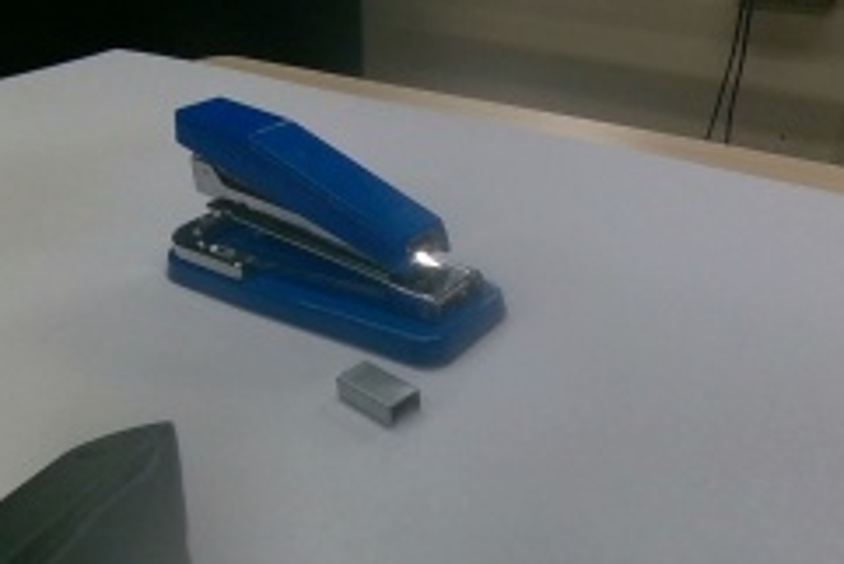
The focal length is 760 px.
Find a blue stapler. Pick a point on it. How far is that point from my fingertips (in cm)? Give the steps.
Where the fingertips would meet: pixel (535, 442), depth: about 11.2 cm
Blue stapler: pixel (313, 246), depth: about 27.0 cm
Forward = object depth - fingertip depth = 27.0 - 11.2 = 15.8 cm
Right of the fingertips: about -6.6 cm
Down from the fingertips: about -6.0 cm
Total distance = sqrt(forward^2 + right^2 + down^2) = sqrt(15.8^2 + (-6.6)^2 + (-6.0)^2) = 18.1 cm
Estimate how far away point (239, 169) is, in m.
0.270
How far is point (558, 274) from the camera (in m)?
0.302
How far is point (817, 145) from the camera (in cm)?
135.9
